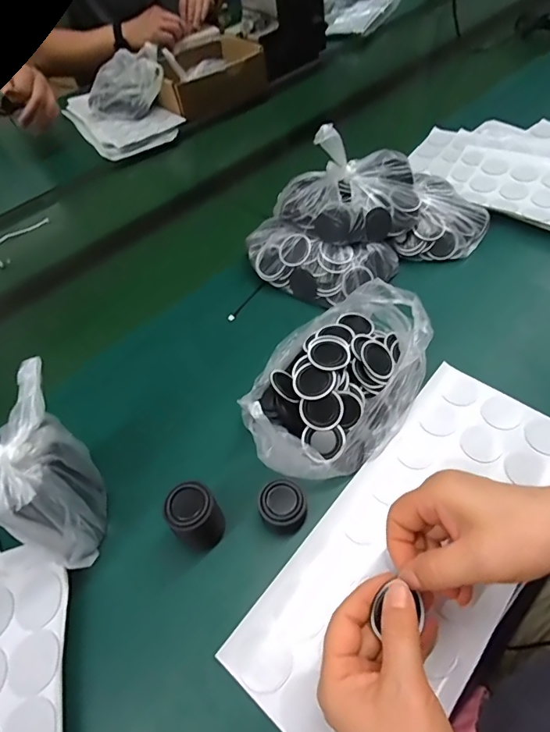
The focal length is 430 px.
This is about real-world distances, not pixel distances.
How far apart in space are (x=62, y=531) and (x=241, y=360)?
0.24 metres

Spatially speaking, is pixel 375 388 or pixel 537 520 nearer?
pixel 537 520

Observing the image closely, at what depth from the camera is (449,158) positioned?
652 millimetres

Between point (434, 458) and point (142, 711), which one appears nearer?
point (142, 711)

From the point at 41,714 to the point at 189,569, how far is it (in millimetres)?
128

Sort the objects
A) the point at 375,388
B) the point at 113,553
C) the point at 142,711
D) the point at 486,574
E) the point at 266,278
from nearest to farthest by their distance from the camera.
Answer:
the point at 486,574, the point at 142,711, the point at 113,553, the point at 375,388, the point at 266,278

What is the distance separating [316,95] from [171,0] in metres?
0.50

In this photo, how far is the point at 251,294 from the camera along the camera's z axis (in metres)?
0.53

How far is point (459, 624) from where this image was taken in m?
0.31

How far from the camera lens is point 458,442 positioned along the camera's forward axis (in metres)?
0.39

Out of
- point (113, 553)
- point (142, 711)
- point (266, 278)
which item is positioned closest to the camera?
point (142, 711)

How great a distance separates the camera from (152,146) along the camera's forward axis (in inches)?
31.68

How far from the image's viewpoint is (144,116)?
856 mm

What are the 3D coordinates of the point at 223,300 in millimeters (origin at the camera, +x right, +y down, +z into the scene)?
(-66, -84, 551)

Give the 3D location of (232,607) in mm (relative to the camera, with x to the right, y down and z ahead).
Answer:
(-34, 190, 342)

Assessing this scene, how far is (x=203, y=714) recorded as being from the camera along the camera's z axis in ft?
0.97

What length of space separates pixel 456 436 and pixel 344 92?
1.05 meters

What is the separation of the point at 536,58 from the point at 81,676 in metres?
1.25

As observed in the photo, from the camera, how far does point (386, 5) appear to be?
105.9 cm

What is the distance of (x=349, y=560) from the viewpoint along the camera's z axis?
1.130 feet

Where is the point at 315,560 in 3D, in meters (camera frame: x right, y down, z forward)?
(0.032, 0.156, 0.348)

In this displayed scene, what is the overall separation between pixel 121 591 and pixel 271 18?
1.02 meters
